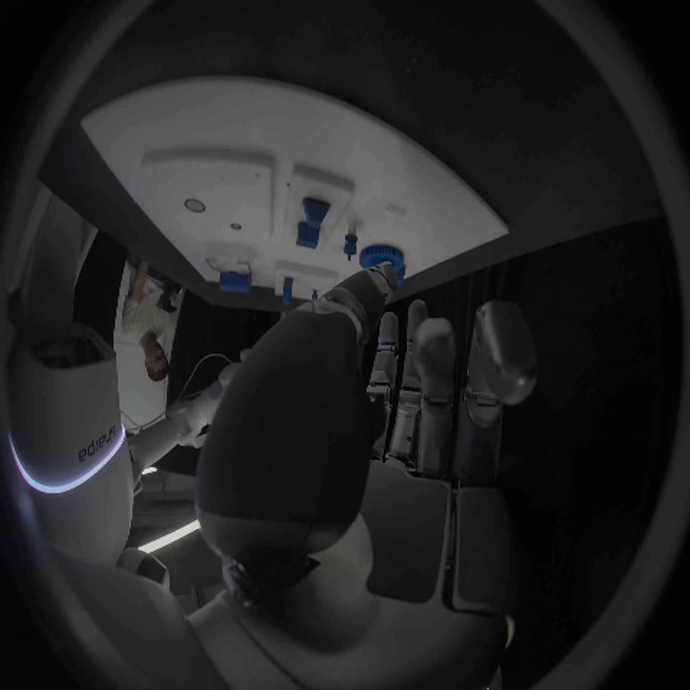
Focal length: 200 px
Q: What's the additional depth of pixel (203, 289) compared with pixel (226, 186)? Reply in plain English.
A: My estimate is 33.9 centimetres.
Q: How far does the camera sit from pixel (493, 161)? Reply in plain English.
A: It's about 10.0 centimetres away.
Q: Pixel (423, 237) nearer to the lens than pixel (391, 151)? (Y/N)
A: N
Q: If I drew a straight line from pixel (493, 161) to pixel (226, 186), how long would it be? Reply in plain English.
A: About 21.5 centimetres, straight-line.
Q: Along the viewing direction, how far away is pixel (187, 232)? Reply in plain English.
A: That's 17.9 centimetres.
Q: Pixel (247, 222) from pixel (423, 237), distance? Reply in plain English.
A: About 19.6 centimetres, straight-line.
Q: depth from camera for pixel (247, 222)
Reply in plain English.
A: About 18.0 centimetres.
